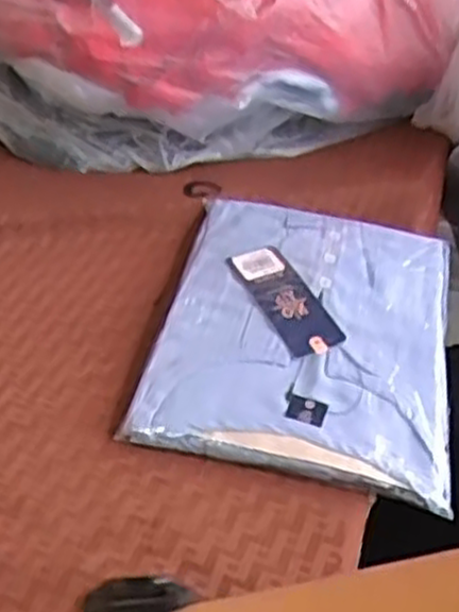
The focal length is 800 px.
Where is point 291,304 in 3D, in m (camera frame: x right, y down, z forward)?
(0.047, -0.002, 0.610)

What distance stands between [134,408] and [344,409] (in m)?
0.143

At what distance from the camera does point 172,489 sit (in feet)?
1.736

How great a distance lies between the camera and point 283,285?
62.3cm

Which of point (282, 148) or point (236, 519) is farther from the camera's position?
point (282, 148)

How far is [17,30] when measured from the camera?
639 millimetres

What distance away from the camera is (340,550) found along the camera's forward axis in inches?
19.75

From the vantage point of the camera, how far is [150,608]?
0.345 m

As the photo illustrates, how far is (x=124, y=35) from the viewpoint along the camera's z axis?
62.9 cm

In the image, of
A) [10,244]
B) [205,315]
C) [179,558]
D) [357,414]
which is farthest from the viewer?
[10,244]

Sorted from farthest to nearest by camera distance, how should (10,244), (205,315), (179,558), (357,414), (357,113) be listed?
1. (357,113)
2. (10,244)
3. (205,315)
4. (357,414)
5. (179,558)

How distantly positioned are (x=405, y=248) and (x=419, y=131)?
0.188 metres

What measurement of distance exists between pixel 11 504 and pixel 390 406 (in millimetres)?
255

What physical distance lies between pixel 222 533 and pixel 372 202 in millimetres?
370

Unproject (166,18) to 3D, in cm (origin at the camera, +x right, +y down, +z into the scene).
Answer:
(-5.1, -23.1, 62.4)

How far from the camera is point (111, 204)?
70.7 centimetres

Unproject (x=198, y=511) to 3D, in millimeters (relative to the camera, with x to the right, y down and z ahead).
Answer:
(-19, 128, 518)

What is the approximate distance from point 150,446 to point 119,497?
0.039 meters

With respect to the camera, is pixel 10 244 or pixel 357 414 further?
pixel 10 244

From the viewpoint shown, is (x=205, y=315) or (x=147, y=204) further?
(x=147, y=204)

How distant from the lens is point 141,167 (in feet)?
2.453

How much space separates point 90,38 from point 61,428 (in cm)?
29.9

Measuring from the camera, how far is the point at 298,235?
67.5cm
